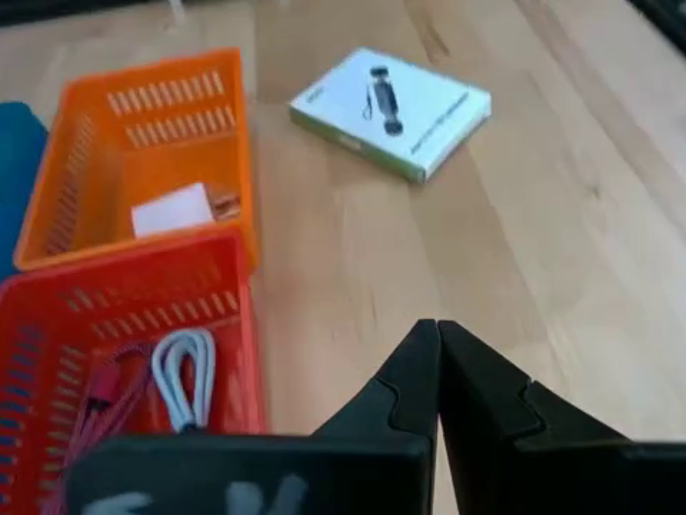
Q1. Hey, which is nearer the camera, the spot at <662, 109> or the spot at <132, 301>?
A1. The spot at <132, 301>

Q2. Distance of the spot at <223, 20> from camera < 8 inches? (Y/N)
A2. N

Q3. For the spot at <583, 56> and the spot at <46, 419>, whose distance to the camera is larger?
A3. The spot at <583, 56>

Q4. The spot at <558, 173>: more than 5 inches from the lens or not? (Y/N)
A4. Y

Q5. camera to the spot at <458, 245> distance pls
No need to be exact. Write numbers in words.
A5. Ten inches

